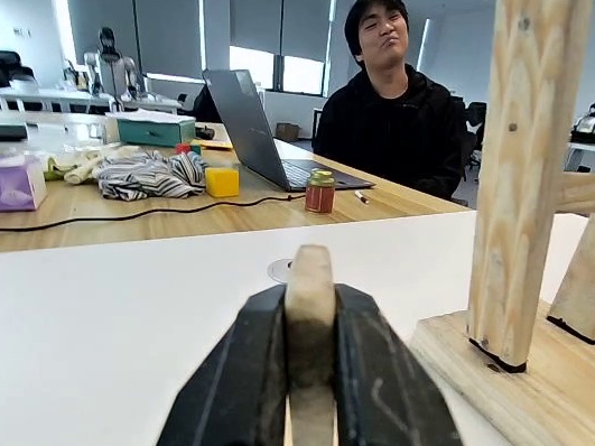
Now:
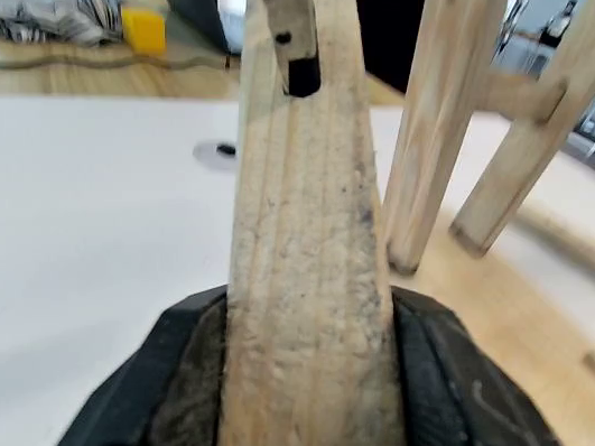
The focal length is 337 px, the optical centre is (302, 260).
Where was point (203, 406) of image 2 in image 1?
on the gripper
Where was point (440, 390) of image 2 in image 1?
on the gripper
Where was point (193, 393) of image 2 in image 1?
on the gripper
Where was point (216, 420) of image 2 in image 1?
on the gripper
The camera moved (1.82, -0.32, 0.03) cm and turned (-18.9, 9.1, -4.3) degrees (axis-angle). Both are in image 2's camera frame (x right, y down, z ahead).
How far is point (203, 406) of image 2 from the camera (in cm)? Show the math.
Match in image 1: it moves with the camera, so can't triangulate
Depth by eye: about 6.9 cm
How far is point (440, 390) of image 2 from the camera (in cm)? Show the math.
Match in image 1: it moves with the camera, so can't triangulate
Depth by eye: about 5.9 cm
